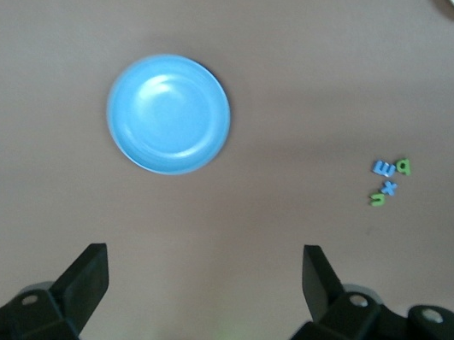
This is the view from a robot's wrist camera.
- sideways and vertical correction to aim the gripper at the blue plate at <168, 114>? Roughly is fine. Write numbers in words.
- nine centimetres to the left, then seven centimetres up
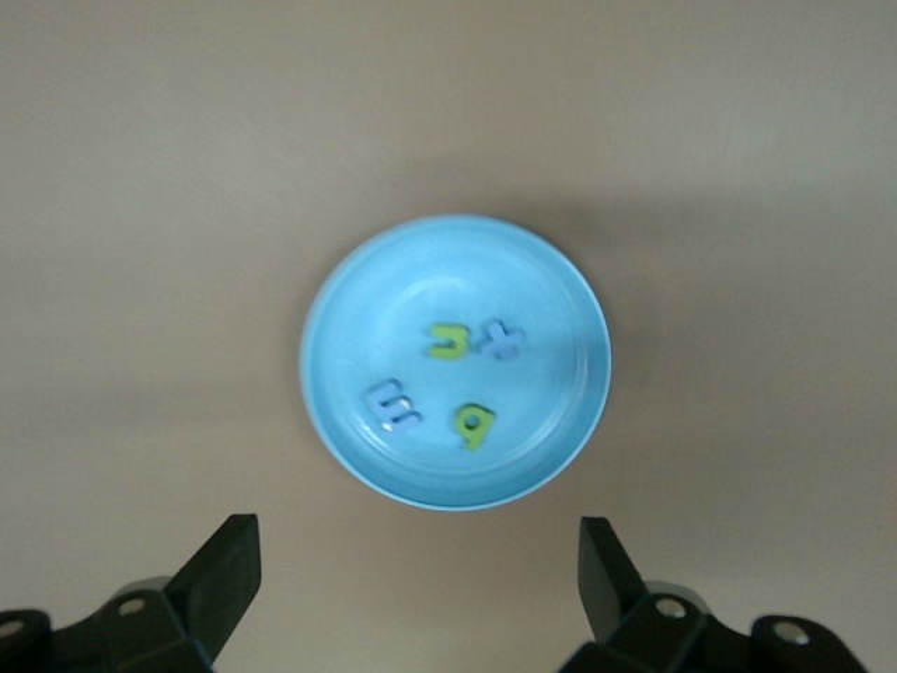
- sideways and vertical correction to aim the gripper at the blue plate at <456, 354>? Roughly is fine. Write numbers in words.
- one centimetre to the right, then four centimetres up
